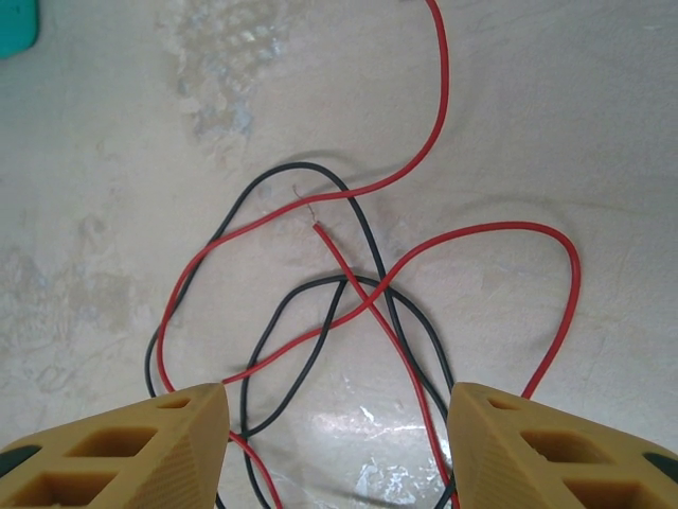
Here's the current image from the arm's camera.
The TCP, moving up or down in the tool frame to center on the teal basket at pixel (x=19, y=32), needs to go 7.9 cm up.
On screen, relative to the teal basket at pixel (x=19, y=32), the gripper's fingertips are lower.
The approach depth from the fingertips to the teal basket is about 27.8 cm.
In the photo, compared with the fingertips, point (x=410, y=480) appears lower.
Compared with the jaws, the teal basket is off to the left.
